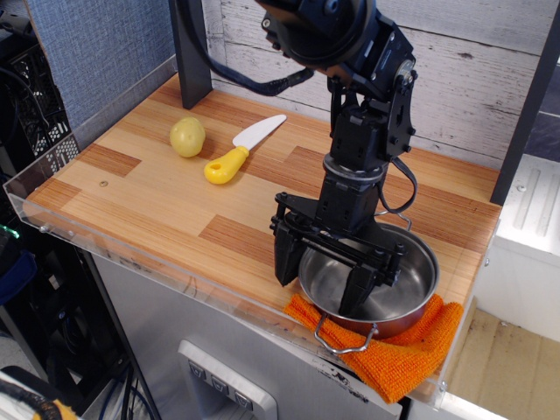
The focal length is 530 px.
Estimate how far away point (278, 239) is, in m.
0.389
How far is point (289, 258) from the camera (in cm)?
39.3
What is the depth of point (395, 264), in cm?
35.9
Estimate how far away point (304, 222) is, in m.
0.399
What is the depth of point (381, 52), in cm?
28.0
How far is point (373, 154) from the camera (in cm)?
33.4
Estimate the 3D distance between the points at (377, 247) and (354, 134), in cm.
7.8
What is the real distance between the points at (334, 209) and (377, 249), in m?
0.043
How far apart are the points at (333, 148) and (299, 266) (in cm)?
11.6
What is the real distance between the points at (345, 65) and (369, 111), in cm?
7.8
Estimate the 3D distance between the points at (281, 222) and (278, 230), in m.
0.006
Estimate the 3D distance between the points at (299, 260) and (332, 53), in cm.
20.0
